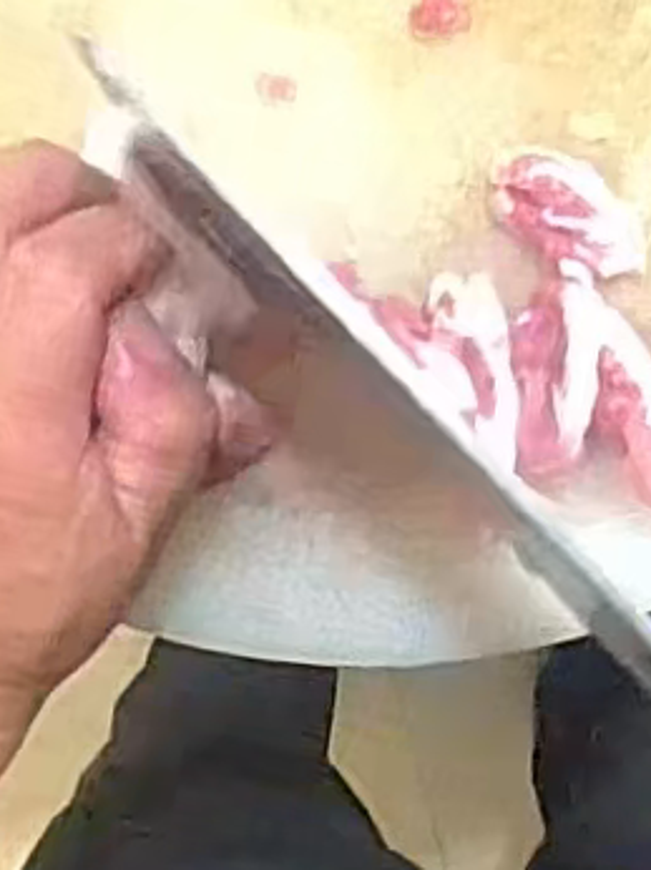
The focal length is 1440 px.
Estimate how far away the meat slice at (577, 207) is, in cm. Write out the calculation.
Endpoints: (504, 160), (640, 271)
Real span ≈ 4.2 cm
Span in the image = √((640 - 504)² + (271 - 160)²) = 176 px
Distance from the camera = focal length × real span / span in the image = 1440 × 4.2 / 176 = 34.4 cm
